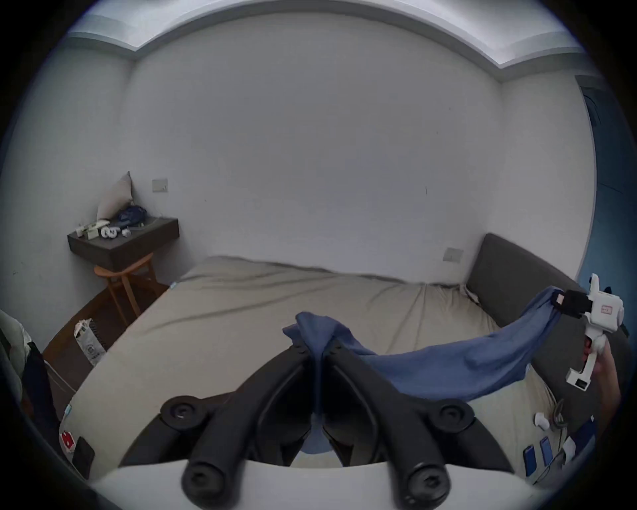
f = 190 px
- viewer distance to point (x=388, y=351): 0.650 meters
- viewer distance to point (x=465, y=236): 1.099 meters
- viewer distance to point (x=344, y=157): 0.952 meters
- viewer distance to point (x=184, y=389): 0.369 meters
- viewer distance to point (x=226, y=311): 0.725 meters
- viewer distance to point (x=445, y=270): 1.210 meters
